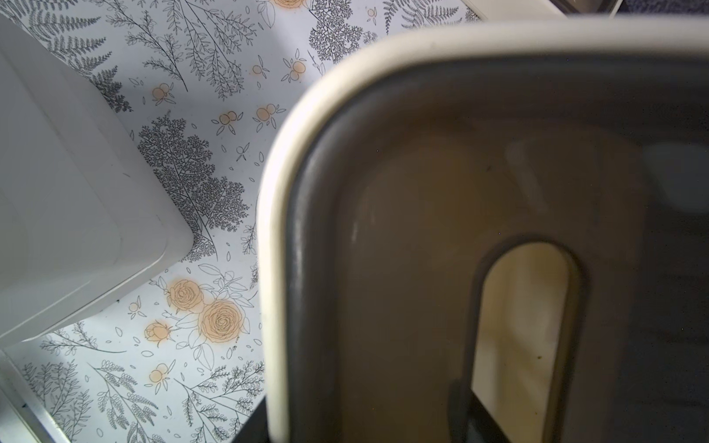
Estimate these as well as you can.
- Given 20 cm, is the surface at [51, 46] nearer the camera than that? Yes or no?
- No.
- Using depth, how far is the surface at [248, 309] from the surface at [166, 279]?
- 8.1 cm.
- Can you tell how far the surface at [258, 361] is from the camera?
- 30.1 cm.
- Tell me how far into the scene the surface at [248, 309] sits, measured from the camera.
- 30.1 cm.
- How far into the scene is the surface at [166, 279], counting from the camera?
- 28.9 cm.
